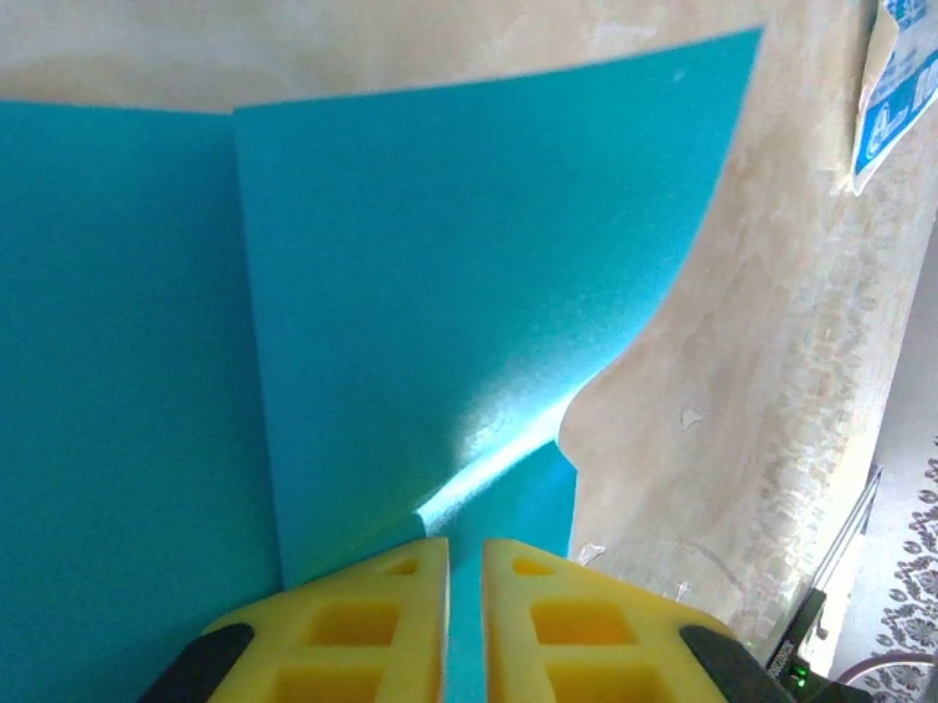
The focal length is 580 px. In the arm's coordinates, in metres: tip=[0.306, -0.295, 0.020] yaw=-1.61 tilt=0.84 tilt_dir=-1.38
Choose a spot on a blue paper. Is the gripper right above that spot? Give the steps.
Blue paper: at (463, 245)
Going straight down, the gripper lands at: (448, 557)
Offset right in the picture ≈ 0.001 m
Offset up in the picture ≈ 0.052 m
Picture right, in the arm's axes = (cos(yaw), sin(yaw)) = (cos(-1.61), sin(-1.61)) = (-0.039, -0.999)
Picture up, in the arm's axes = (-sin(yaw), cos(yaw)) = (0.999, -0.039)
Move = offset right · picture right + offset up · picture up = 0.001 · (-0.039, -0.999) + 0.052 · (0.999, -0.039) = (0.052, -0.003) m
Target = tip + move = (0.306, -0.295) + (0.052, -0.003) = (0.358, -0.298) m
Length of the move = √(0.052² + (-0.003)²) = 0.052 m
Lined up (within 0.02 m)? 0.052 ≥ 0.02, so no
